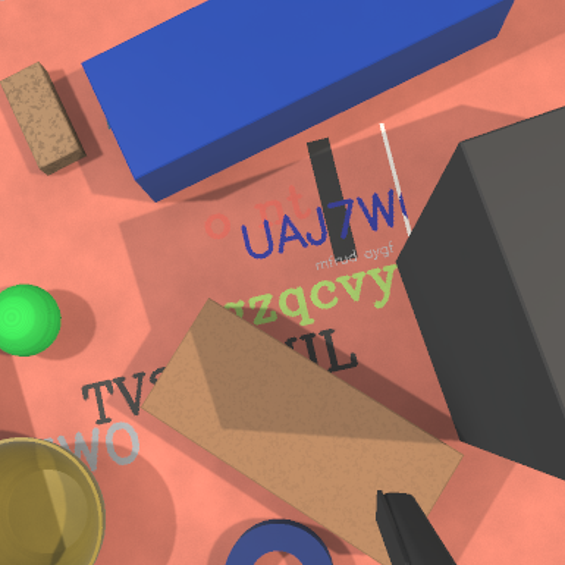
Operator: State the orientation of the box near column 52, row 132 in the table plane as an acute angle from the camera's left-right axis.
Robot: 64 deg
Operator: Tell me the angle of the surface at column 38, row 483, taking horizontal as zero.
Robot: 0 deg
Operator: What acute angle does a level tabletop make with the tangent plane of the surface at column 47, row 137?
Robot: 0 deg
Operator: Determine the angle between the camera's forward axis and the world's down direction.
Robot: 8 deg
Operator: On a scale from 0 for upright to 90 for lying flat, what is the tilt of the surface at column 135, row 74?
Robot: 90 deg
